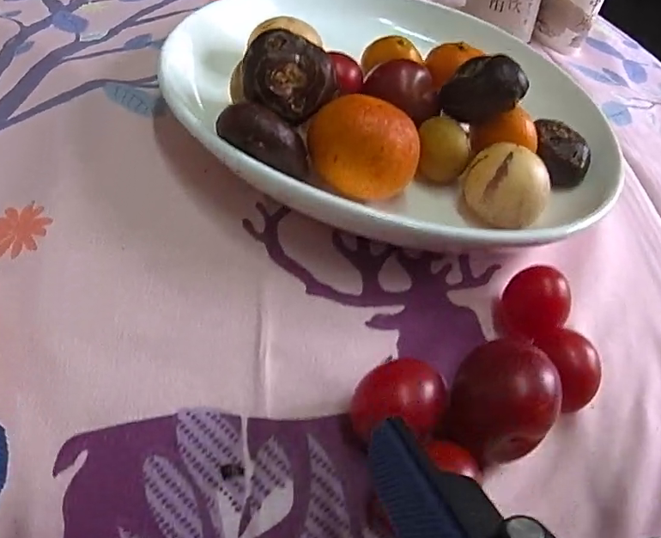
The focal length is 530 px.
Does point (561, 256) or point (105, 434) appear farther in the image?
point (561, 256)

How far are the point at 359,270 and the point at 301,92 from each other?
3.05 inches

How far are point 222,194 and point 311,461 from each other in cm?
12.2

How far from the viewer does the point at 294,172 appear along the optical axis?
0.205 m

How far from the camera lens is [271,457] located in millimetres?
158

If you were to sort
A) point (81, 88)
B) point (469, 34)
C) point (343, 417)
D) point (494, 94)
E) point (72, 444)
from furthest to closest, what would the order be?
point (469, 34), point (81, 88), point (494, 94), point (343, 417), point (72, 444)

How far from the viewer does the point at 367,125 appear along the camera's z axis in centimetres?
20.1

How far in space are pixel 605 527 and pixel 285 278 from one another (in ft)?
0.519

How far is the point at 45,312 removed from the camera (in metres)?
0.174

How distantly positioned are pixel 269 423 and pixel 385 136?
0.115 m

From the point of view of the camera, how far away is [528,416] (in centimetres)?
15.2

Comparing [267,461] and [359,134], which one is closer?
[267,461]

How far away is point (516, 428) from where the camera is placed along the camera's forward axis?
0.153 m

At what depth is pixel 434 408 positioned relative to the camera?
0.155 m

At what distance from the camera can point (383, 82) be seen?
0.241m

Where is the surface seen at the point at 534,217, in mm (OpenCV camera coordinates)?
(91, -23, 221)

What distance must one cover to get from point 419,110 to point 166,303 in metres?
0.146

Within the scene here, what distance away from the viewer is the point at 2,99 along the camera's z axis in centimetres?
26.1

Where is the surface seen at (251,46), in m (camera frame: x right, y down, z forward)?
(-0.030, -0.095, 0.211)

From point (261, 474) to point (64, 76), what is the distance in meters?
0.263

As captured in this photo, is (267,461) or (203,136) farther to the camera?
(203,136)

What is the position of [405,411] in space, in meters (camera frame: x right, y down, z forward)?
(0.023, 0.041, 0.152)

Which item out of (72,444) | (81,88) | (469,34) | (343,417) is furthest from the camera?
(469,34)
